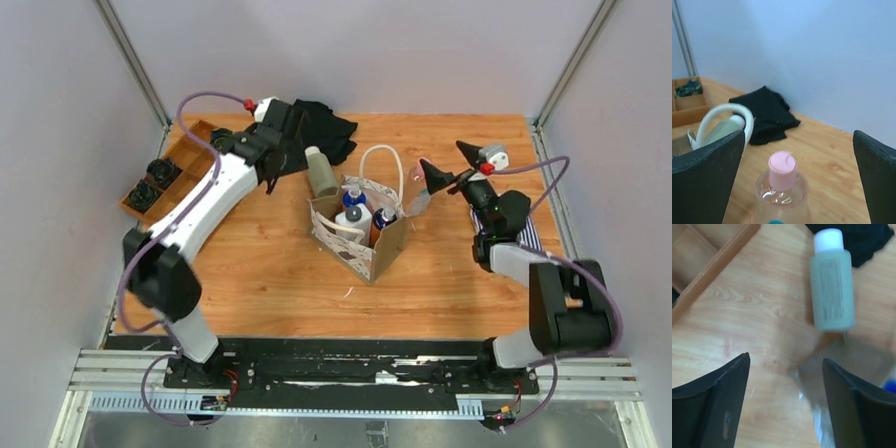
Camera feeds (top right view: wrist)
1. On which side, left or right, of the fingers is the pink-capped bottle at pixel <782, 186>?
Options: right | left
left
